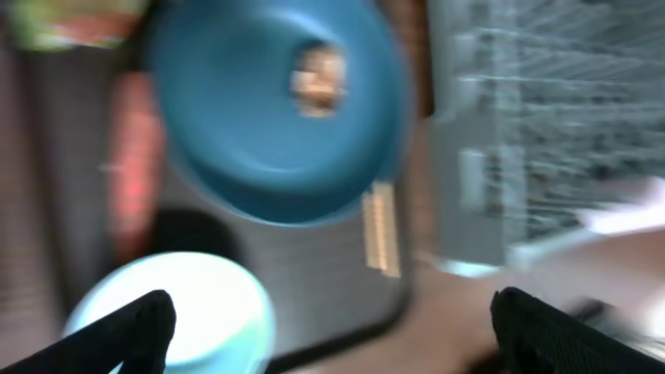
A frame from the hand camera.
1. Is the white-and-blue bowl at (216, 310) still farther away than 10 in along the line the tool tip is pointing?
no
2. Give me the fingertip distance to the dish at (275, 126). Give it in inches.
It's 8.8 in.
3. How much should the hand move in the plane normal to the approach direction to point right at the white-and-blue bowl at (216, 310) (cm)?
You'd move 9.5 cm to the left and 13.6 cm down.
